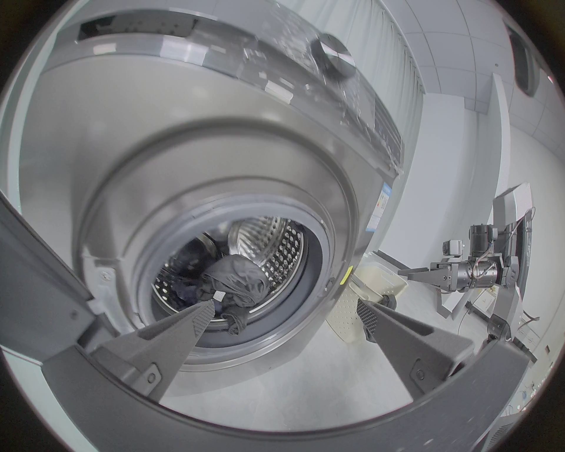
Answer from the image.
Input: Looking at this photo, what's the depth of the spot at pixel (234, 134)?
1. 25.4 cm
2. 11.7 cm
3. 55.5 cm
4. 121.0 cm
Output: 2
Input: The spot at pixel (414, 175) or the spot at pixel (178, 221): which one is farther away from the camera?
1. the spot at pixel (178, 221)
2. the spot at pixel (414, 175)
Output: 2
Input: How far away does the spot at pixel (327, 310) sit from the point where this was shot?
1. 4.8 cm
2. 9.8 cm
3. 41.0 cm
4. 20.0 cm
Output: 3
